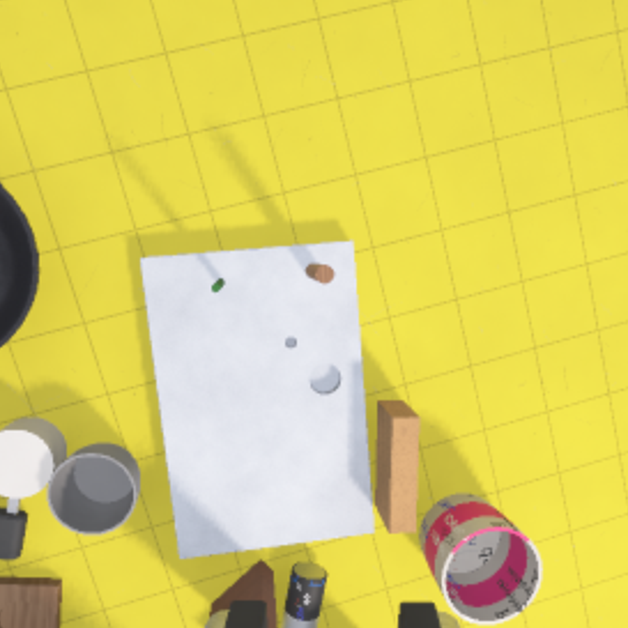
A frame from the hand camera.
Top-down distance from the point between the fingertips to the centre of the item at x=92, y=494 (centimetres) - 13.4cm
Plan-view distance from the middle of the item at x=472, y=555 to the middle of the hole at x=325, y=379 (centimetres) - 16.1cm
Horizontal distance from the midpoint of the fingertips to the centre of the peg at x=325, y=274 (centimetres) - 7.5cm
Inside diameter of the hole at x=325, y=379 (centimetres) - 2.2cm
